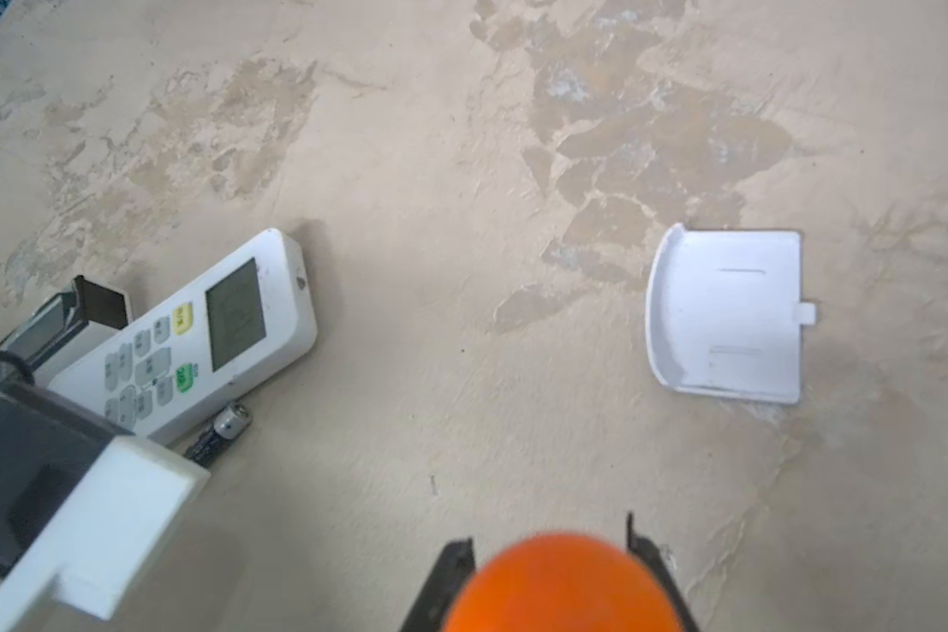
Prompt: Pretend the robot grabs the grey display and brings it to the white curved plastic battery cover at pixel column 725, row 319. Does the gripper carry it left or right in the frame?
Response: Right.

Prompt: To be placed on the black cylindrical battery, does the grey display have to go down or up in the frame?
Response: Down.

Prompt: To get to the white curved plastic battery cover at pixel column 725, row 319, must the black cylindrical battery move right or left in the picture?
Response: Right.

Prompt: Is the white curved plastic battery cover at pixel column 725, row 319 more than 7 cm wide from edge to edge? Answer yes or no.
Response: No.

